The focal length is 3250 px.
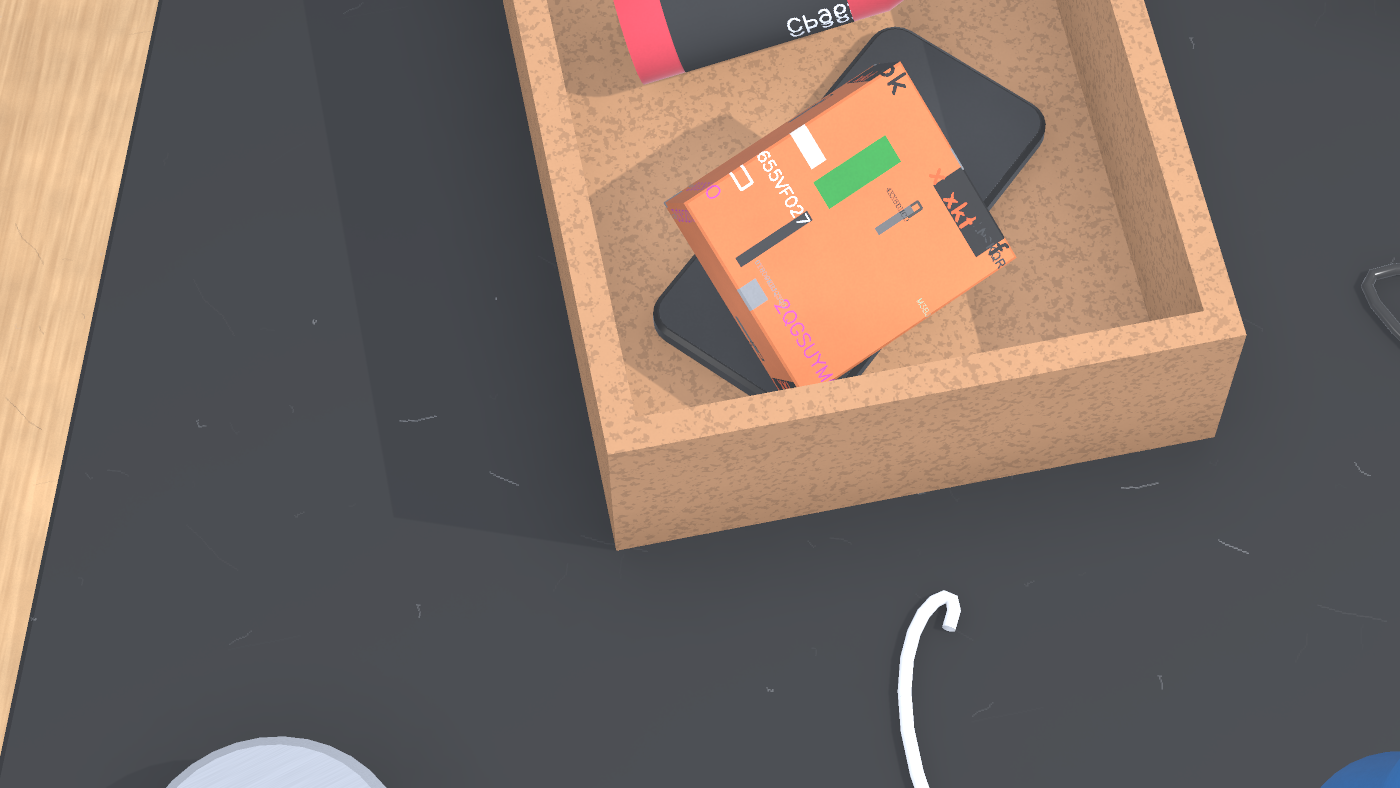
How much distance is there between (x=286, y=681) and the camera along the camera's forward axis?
1.035 m

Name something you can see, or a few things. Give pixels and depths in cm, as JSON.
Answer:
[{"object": "box", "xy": [841, 229], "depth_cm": 103.6}]

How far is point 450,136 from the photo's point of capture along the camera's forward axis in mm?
1120

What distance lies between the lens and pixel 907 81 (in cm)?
103.8

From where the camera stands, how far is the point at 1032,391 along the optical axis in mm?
1006

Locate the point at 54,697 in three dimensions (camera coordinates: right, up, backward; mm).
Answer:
(-205, -96, -1033)

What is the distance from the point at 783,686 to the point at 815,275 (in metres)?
0.131

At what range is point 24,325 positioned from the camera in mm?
2026

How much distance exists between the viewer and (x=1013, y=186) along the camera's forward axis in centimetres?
110.6

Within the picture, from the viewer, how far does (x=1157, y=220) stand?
1044 mm

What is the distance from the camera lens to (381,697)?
103.2 cm

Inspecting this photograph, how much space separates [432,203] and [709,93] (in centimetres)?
10.3

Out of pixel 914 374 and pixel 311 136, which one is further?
pixel 311 136

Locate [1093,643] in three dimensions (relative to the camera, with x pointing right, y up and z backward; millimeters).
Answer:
(126, -80, -1037)

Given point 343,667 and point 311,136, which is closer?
point 343,667

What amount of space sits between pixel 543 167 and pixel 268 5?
0.143 m

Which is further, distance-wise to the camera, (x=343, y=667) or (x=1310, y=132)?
(x=1310, y=132)

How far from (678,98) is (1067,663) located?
0.242 m
